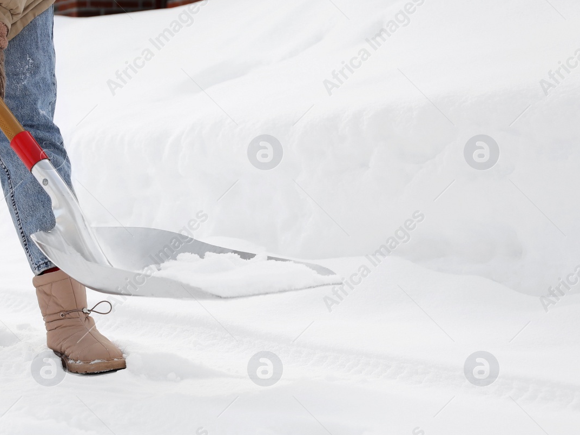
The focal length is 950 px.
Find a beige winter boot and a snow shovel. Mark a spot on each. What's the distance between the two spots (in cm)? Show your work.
Beige winter boot: pixel (73, 327), depth ~ 197.1 cm
Snow shovel: pixel (122, 246), depth ~ 201.3 cm
Offset in the image plane ~ 19.5 cm
Depth offset = 201.3 - 197.1 = 4.2 cm
Straight-line distance = sqrt(offset in the image plane**2 + depth offset**2) = sqrt(19.5**2 + 4.2**2) = 19.9 cm
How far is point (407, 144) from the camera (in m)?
2.29
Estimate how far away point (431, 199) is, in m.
2.25
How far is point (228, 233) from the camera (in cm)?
258.9
